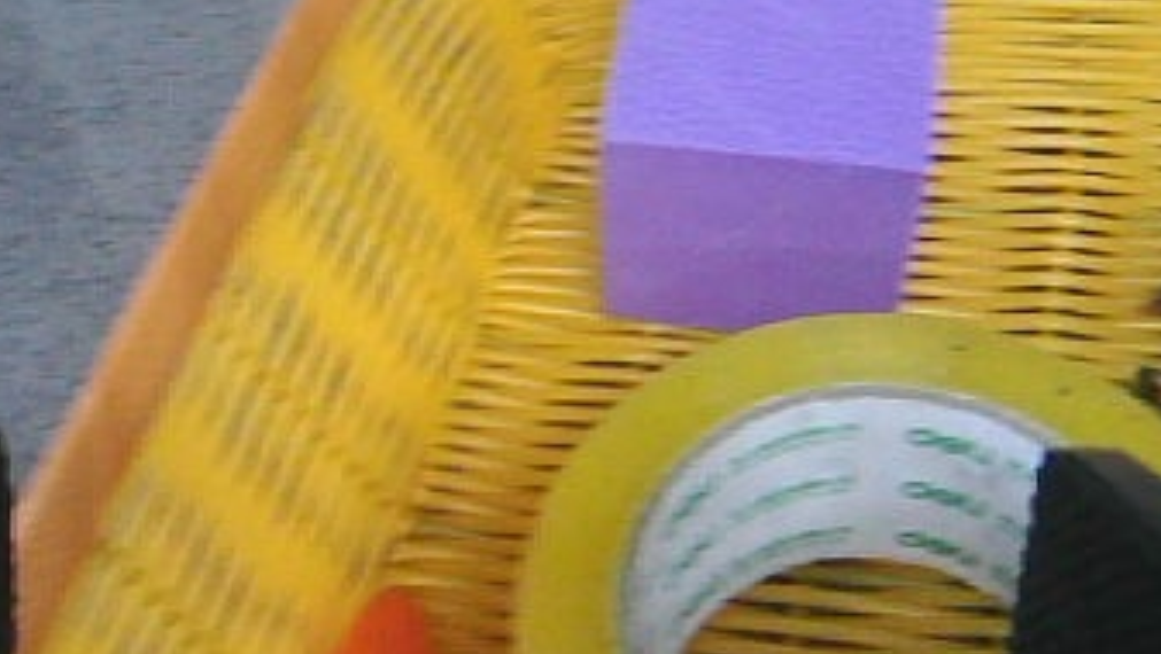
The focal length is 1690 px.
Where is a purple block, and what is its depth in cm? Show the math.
Location: (776, 77)
Endpoints: (603, 117), (933, 141)
Apparent size = √((933 - 603)² + (141 - 117)²) = 331 px
Real size ≈ 6.0 cm
Distance from the camera = focal length × real size / apparent size = 1690 × 6.0 / 331 = 30.6 cm
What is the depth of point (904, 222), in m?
0.32
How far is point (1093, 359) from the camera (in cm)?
34.1
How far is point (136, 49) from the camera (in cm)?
46.6
